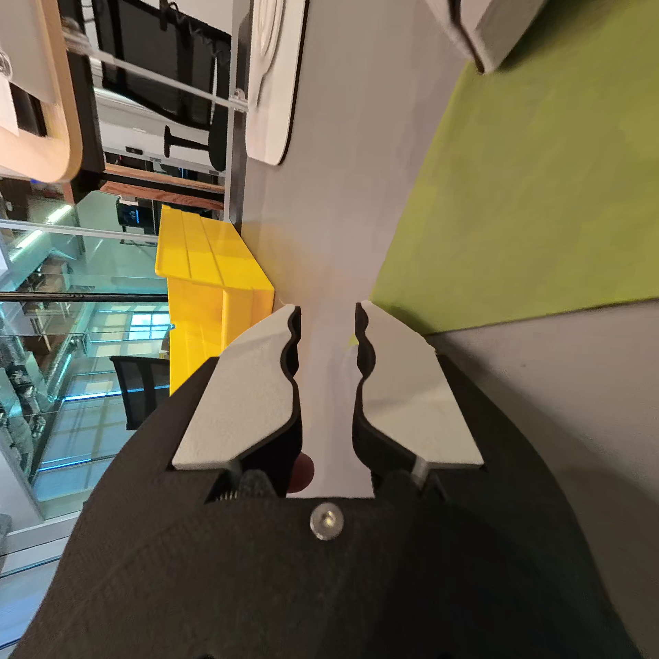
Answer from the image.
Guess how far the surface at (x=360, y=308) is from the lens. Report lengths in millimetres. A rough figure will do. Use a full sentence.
Along the camera's viewing axis, the surface at (x=360, y=308) is 120 mm out.

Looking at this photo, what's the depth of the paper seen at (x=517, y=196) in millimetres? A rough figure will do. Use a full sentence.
Measured from the camera, the paper seen at (x=517, y=196) is 80 mm away.

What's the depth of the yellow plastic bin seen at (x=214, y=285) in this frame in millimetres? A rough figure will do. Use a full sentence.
In this image, the depth of the yellow plastic bin seen at (x=214, y=285) is roughly 236 mm.

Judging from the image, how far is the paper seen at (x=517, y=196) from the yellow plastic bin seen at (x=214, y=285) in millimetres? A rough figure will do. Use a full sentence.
The yellow plastic bin seen at (x=214, y=285) lies at a distance from the paper seen at (x=517, y=196) of about 219 mm.

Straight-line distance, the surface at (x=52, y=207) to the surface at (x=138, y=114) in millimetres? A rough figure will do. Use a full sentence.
As the crow flies, the surface at (x=52, y=207) to the surface at (x=138, y=114) is 1828 mm.

